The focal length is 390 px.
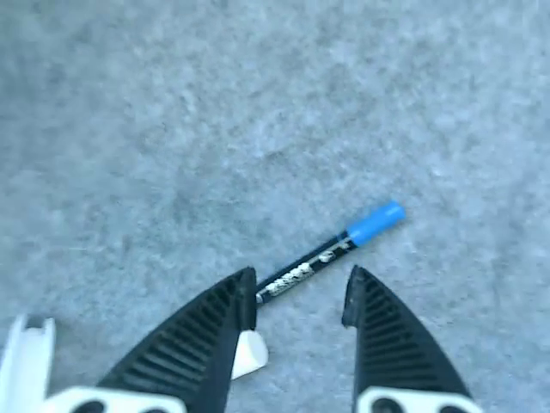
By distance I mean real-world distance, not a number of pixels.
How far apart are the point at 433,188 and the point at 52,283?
20.2 cm

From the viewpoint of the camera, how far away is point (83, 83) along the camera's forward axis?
17.1 centimetres

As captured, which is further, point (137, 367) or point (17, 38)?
point (17, 38)

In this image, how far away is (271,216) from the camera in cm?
18.3

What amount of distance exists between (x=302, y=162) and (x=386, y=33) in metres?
0.061

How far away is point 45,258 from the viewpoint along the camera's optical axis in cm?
20.7

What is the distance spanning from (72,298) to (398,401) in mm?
197

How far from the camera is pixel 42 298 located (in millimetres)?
217

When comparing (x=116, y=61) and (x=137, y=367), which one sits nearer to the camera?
(x=137, y=367)

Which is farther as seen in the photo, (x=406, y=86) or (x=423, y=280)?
(x=423, y=280)

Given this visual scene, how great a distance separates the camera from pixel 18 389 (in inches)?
7.67

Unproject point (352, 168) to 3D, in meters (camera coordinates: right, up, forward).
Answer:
(0.030, 0.017, 0.170)

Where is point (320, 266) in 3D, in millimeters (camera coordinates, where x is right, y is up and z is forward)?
(17, -28, 180)

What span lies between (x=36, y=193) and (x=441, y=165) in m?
0.192

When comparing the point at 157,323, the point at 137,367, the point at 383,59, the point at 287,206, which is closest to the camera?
the point at 137,367

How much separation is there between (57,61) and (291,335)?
171 millimetres

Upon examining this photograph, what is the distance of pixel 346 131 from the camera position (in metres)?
0.165

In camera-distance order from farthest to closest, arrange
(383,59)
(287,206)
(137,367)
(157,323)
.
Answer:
(157,323), (287,206), (383,59), (137,367)

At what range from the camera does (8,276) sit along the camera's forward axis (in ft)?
0.702

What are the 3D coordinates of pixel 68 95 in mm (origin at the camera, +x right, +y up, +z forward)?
(-97, 50, 174)

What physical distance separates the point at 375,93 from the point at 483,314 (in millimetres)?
118

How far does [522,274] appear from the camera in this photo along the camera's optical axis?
0.583ft

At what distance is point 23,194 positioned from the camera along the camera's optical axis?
0.638 feet
